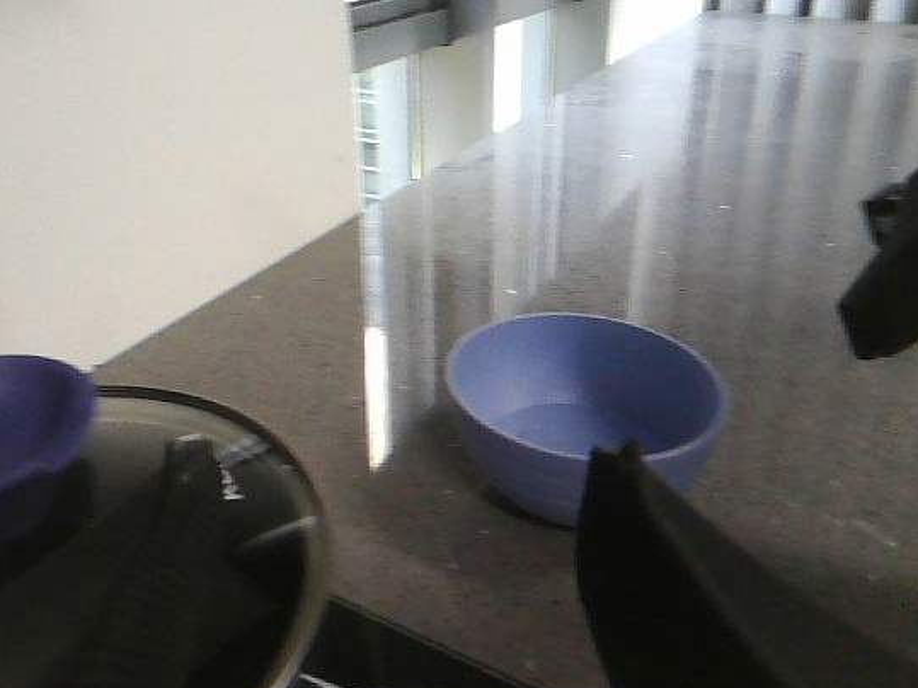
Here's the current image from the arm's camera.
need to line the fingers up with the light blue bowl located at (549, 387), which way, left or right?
right

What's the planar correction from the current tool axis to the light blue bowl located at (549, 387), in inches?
right: 3.7 inches, then down: 7.4 inches

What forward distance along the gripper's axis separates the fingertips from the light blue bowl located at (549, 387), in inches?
approximately 14.6 inches

